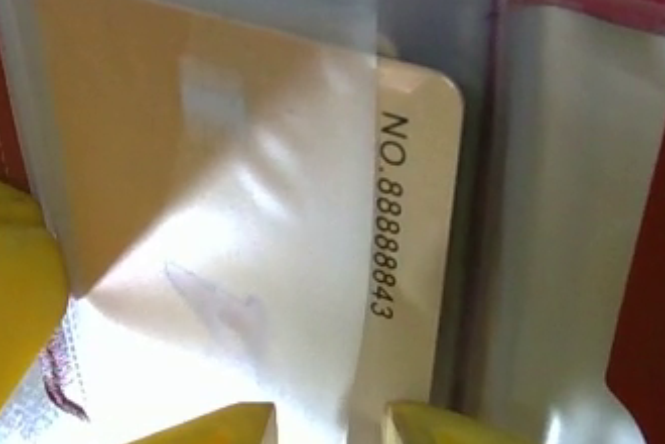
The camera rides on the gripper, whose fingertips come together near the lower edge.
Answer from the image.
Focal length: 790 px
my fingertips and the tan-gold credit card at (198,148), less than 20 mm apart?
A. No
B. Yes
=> A
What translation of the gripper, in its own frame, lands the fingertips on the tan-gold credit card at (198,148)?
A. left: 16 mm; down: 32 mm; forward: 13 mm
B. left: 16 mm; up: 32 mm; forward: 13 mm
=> B
